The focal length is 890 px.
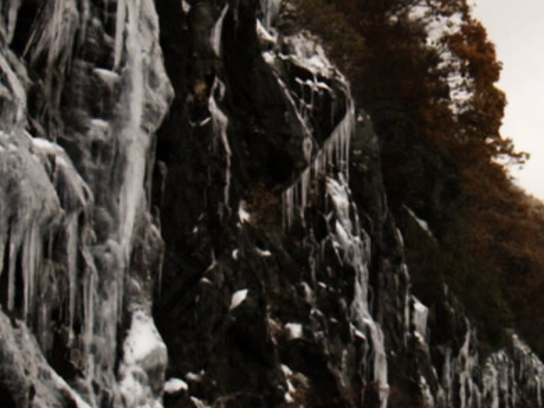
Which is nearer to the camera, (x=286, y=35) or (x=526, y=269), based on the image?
(x=286, y=35)

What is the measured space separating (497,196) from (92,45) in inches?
1202

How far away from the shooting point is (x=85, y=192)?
905 cm

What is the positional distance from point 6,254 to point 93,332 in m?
1.76

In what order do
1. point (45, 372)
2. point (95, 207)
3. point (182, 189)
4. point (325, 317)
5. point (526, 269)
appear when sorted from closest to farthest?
point (45, 372) < point (95, 207) < point (182, 189) < point (325, 317) < point (526, 269)

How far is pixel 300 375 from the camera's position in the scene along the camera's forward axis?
15.3 metres

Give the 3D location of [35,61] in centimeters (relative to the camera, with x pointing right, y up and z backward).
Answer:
(-232, 140, -916)

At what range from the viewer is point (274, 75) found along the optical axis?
1622 centimetres

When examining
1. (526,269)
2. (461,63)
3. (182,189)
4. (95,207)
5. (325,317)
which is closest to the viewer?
(95,207)

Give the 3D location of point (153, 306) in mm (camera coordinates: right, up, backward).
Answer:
(-1472, -1287, -11350)

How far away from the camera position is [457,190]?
3169 cm

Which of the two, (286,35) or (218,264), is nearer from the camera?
(218,264)

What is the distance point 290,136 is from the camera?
1654cm

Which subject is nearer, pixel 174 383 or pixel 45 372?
pixel 45 372

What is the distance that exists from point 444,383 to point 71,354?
22440 millimetres

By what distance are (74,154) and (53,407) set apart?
3067mm

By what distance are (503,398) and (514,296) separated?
815cm

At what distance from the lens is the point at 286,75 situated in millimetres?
17265

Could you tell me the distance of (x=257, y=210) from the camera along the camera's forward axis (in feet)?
50.7

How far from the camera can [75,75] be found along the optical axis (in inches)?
386

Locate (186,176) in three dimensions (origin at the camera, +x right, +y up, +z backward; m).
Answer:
(-1.15, 0.37, -12.37)

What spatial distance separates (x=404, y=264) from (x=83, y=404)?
60.9 feet

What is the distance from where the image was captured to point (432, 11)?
28.9 metres
